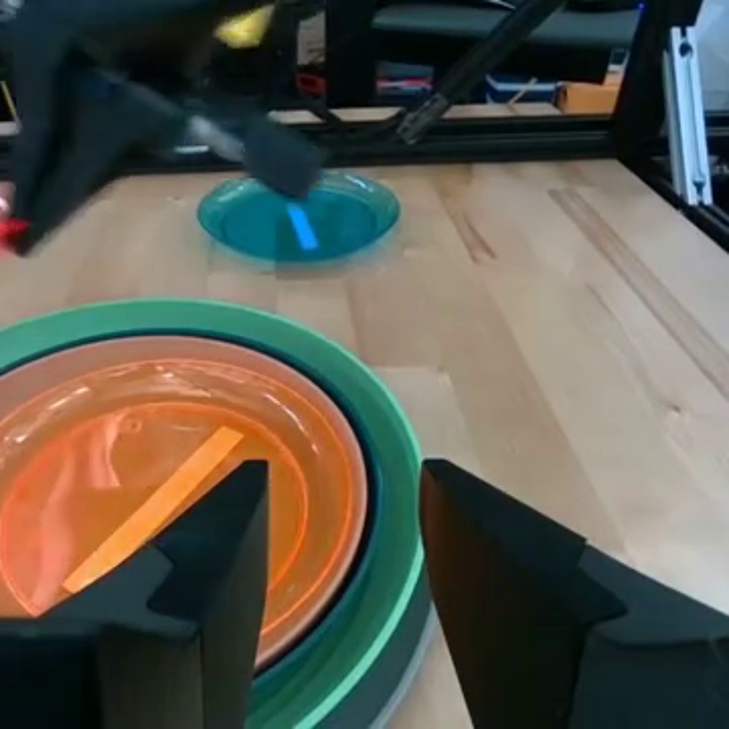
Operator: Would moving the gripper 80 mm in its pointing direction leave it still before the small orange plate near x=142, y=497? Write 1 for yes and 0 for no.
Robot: 1
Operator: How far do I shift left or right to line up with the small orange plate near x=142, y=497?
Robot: Left 68 mm.
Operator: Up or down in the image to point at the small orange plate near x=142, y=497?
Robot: Down.
